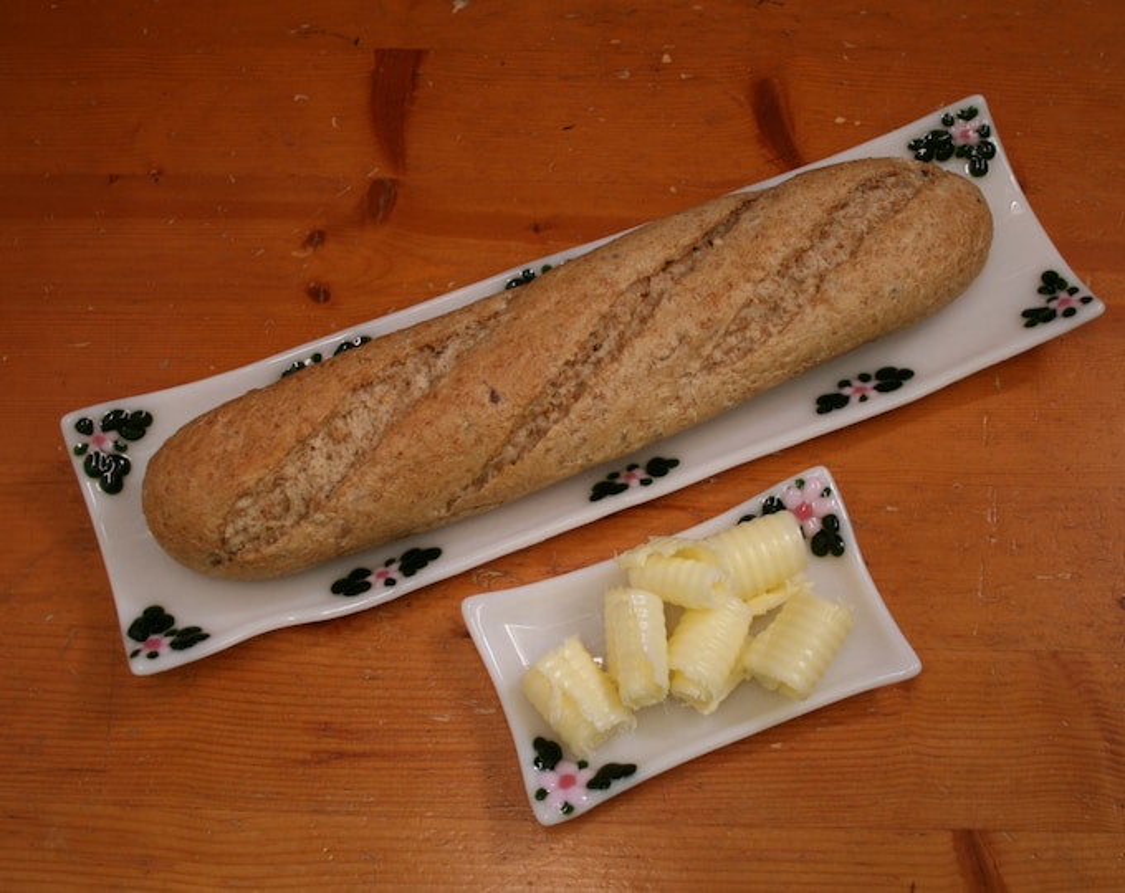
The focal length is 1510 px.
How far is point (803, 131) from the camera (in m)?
0.588
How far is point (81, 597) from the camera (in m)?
0.520
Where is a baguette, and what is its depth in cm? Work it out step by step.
Position in the image: (566, 371)
Endpoints: (156, 530), (983, 199)
Size in pixels = sqrt((983 - 156)**2 + (530 - 199)**2) = 891 px
True size ~ 29.5 cm
Distance = focal length * true size / size in pixels = 1510 * 29.5 / 891 = 50.0 cm
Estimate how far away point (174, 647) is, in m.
0.491
